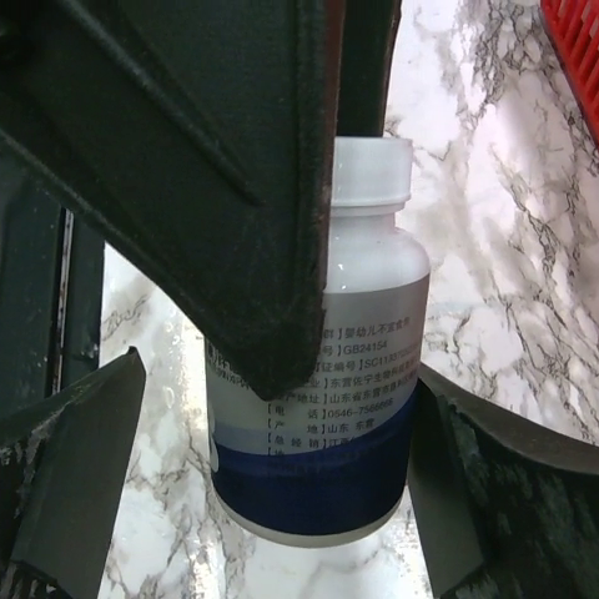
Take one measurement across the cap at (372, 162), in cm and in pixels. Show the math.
Physical size ≈ 1.2 cm
Edge pixels: (372, 137), (372, 206)
Size in the image = 206 - 137 = 69 px
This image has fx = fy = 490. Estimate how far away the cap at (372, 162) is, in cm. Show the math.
Depth = focal length × physical size / size in the image = 490 × 1.2 / 69 = 8.5 cm
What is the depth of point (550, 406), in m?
0.292
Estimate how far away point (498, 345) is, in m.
0.307
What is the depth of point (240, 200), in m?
0.075
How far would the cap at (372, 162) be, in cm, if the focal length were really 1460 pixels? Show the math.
Depth = focal length × physical size / size in the image = 1460 × 1.2 / 69 = 25.4 cm
